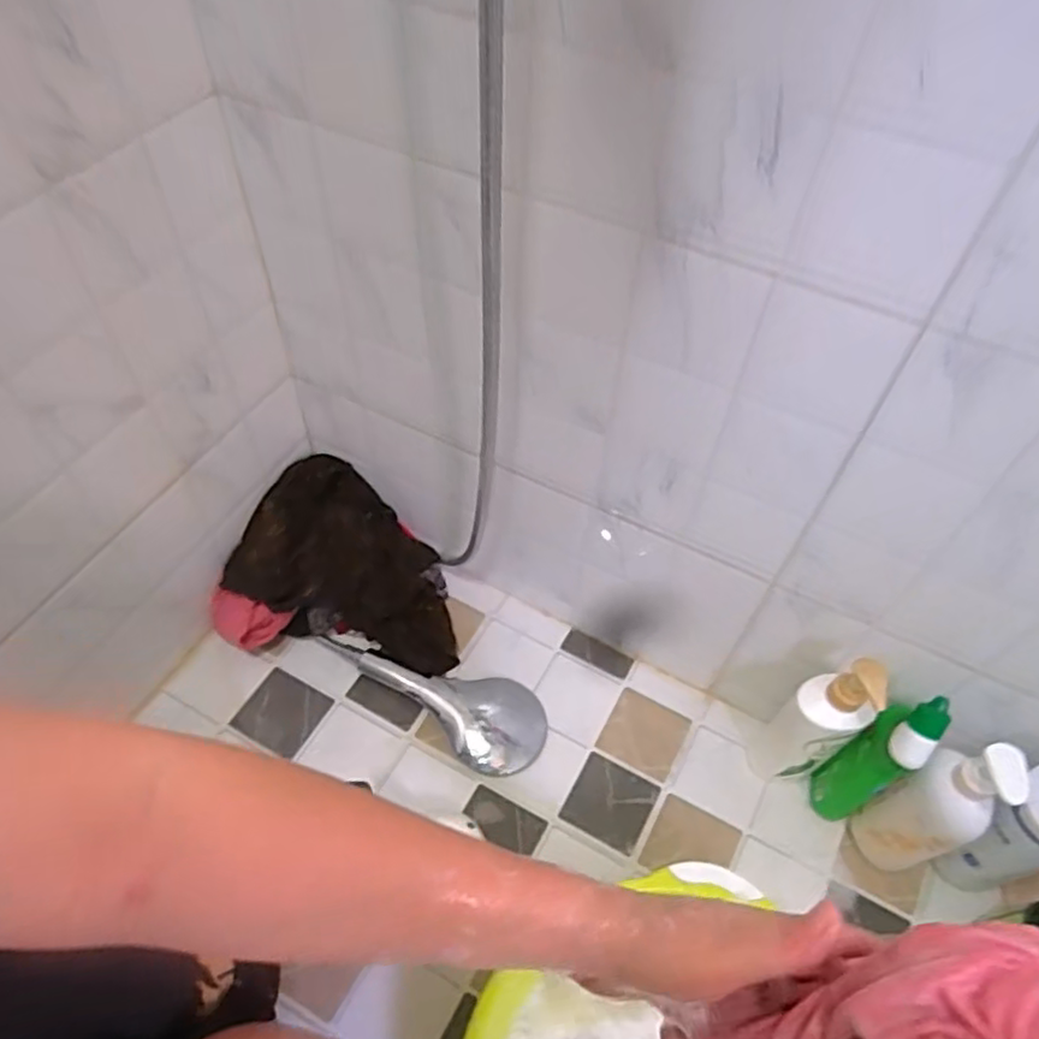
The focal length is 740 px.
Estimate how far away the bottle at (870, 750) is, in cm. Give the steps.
Edge pixels: (814, 812), (949, 700)
Actual size ≈ 18.4 cm
Size in the image = √((949 - 814)² + (812 - 700)²) = 175 px
Distance from the camera = focal length × actual size / size in the image = 740 × 18.4 / 175 = 77.8 cm
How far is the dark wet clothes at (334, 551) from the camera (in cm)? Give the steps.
Edge pixels: (213, 597), (448, 597)
Actual size ≈ 30.3 cm
Size in the image = 448 - 213 = 235 px
Distance from the camera = focal length × actual size / size in the image = 740 × 30.3 / 235 = 95.4 cm
